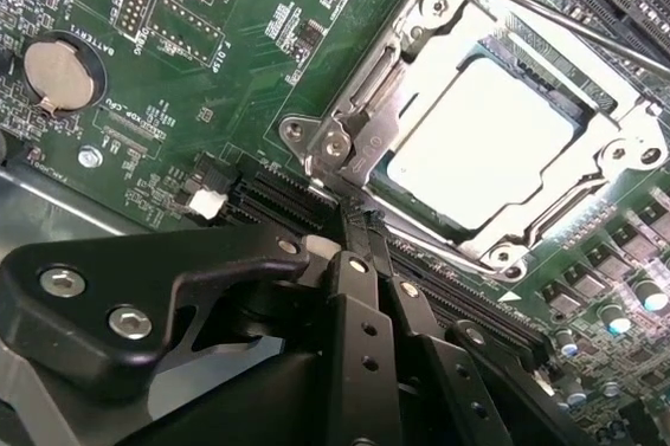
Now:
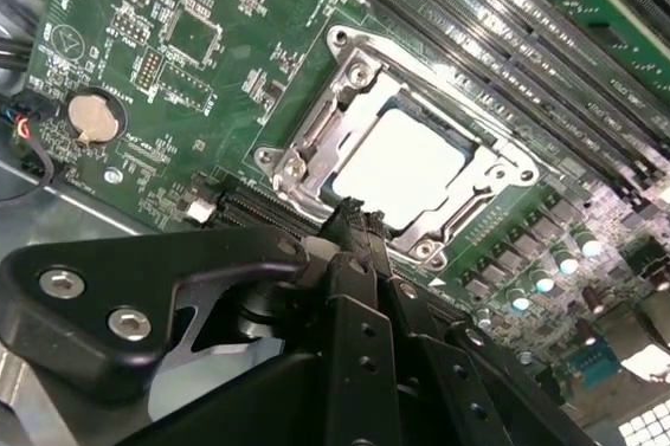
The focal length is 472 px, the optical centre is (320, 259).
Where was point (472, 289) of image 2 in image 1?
[559, 306]
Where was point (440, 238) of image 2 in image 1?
[524, 240]
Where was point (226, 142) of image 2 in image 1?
[242, 110]
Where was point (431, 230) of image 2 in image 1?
[513, 230]
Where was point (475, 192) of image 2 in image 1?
[580, 178]
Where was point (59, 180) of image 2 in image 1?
[19, 163]
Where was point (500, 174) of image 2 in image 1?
[618, 153]
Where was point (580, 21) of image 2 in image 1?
out of view
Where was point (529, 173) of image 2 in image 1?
[655, 152]
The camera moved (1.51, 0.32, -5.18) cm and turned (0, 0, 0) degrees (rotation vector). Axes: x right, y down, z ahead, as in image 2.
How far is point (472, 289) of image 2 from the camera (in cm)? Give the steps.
Match in image 1: (559, 306)
Lens distortion: small
Corrected for the turn = (559, 306) rotated by (0, 0, 0) degrees = (559, 306)
Shift in x = 559 - 472 = 87 px
Pixels from centre = 559 - 320 = 239 px
Depth = (focal length * move right - pixels from centre * move ahead) / shift = (472 * 1.51 - 239 * (-5.18)) / 87 = (712.72 - (-1238.02)) / 87 = 1950.74 / 87 = 22.4 cm
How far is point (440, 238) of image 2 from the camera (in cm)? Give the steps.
Match in image 1: (524, 240)
Lens distortion: small
Corrected for the turn = (524, 240) rotated by (0, 0, 0) degrees = (524, 240)
Shift in x = 524 - 440 = 84 px
Pixels from centre = 524 - 320 = 204 px
Depth = (focal length * move right - pixels from centre * move ahead) / shift = (472 * 1.51 - 204 * (-5.18)) / 84 = (712.72 - (-1056.72)) / 84 = 1769.44 / 84 = 21.1 cm
